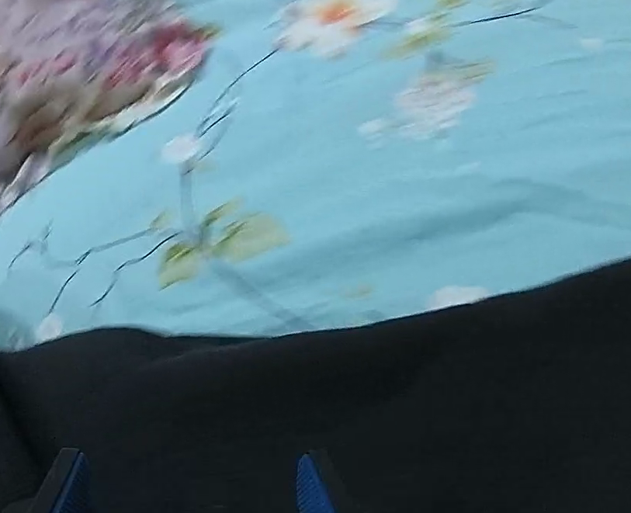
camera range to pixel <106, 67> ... 40.1 cm
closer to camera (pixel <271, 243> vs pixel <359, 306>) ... pixel <359, 306>
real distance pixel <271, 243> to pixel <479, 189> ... 10.8 cm
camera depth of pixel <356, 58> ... 32.0 cm
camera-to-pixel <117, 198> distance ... 33.7 cm
